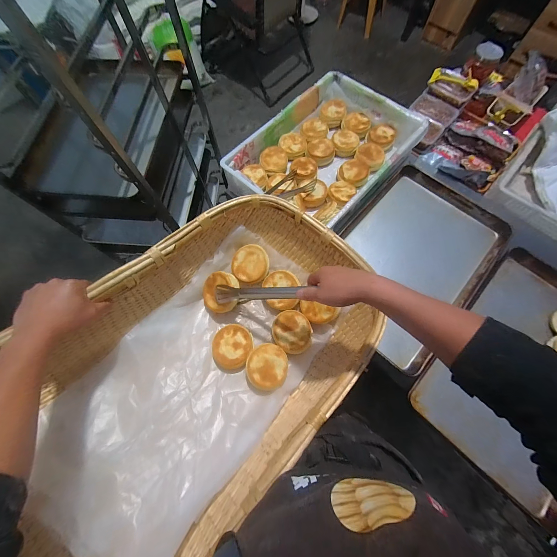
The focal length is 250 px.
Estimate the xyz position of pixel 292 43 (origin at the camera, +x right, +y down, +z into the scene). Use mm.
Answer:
(115, -1983, 2139)

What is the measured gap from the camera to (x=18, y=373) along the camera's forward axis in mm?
331

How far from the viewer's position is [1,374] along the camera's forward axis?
1.065ft

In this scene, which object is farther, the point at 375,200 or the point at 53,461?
the point at 375,200

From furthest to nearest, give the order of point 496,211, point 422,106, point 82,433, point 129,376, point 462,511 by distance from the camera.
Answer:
point 462,511, point 422,106, point 496,211, point 129,376, point 82,433

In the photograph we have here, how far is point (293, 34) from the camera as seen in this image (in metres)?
2.101

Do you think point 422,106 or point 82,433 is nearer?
point 82,433

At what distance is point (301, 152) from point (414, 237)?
49.1cm

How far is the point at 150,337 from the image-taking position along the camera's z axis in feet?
1.962

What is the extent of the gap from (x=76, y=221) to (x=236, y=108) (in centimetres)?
176.7

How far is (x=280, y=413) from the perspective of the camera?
0.568 m

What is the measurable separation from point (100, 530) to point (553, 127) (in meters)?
1.642

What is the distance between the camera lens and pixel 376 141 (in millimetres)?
922

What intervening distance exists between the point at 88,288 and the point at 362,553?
0.519 meters

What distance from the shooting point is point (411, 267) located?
81.6cm

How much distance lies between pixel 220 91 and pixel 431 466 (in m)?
2.951

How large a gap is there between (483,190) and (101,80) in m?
1.510

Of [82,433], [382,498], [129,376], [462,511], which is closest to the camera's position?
[382,498]

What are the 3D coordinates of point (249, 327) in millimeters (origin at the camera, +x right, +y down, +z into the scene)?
(-77, 132, 680)

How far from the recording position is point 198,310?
65.4 cm

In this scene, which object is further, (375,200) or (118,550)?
(375,200)

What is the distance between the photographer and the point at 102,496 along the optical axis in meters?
0.449

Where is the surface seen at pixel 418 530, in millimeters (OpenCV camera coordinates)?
(112, 202, 202)
